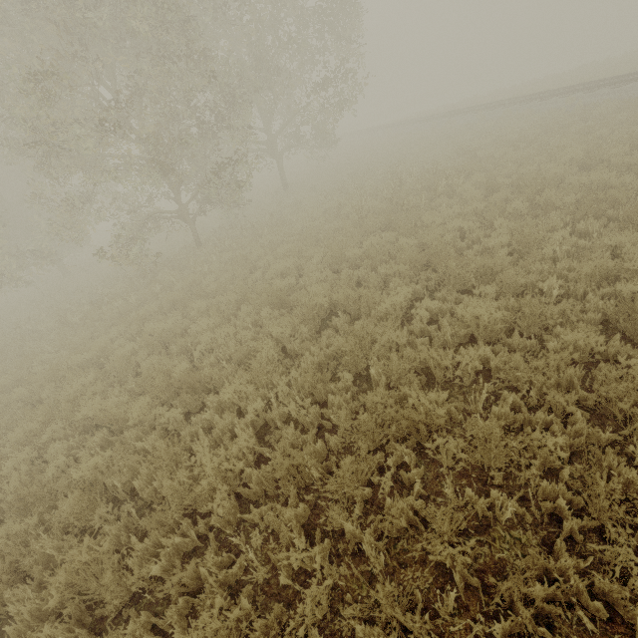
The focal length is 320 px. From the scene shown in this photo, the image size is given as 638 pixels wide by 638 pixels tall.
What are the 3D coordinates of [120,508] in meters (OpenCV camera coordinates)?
(-2.98, 2.85, 4.79)

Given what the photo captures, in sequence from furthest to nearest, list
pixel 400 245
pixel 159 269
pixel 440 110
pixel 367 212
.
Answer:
pixel 440 110, pixel 159 269, pixel 367 212, pixel 400 245

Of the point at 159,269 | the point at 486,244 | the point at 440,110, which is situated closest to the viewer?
the point at 486,244

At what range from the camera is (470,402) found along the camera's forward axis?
4.27m

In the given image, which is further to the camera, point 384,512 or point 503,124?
point 503,124

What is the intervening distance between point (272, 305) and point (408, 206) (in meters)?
5.95

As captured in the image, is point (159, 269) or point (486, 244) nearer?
point (486, 244)

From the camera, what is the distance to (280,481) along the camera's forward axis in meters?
3.99

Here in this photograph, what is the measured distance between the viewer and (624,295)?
4.73 m

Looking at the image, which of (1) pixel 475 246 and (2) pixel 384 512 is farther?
(1) pixel 475 246

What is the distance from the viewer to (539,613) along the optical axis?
104 inches

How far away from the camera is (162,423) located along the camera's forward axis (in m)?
5.65

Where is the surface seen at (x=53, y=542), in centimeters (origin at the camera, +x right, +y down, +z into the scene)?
(-353, 297, 423)

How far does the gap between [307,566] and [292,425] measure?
170cm

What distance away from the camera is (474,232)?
7.98 metres

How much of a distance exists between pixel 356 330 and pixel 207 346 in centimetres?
368

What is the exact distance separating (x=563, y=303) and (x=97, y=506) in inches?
294

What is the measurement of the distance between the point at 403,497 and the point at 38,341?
13.4 m

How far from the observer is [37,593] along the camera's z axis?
3.57m

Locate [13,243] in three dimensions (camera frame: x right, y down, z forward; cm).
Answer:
(-1343, -331, 1402)

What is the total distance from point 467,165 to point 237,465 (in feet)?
41.4

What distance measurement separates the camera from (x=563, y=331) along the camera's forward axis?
180 inches

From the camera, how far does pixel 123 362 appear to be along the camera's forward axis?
7.59m
